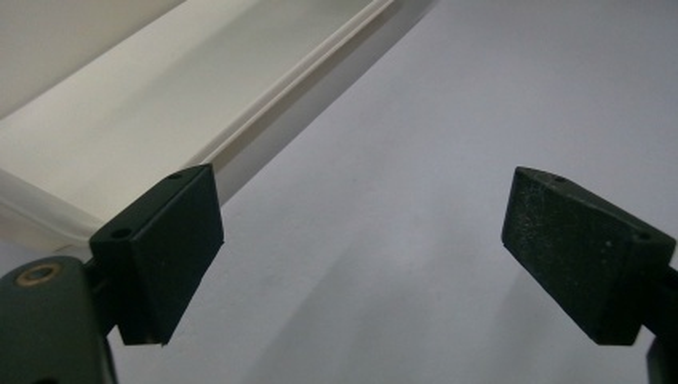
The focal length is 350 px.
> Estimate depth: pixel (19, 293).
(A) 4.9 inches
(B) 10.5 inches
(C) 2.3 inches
C
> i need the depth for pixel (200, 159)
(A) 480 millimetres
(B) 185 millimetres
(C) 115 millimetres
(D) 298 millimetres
B
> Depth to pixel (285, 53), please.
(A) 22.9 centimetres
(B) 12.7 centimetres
A
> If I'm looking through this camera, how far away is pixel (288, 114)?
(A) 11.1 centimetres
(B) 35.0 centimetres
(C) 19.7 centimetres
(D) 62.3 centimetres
C
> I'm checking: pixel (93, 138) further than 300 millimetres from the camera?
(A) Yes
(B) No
B
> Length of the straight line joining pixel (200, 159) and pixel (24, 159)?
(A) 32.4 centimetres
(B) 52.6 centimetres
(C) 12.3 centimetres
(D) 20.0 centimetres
C
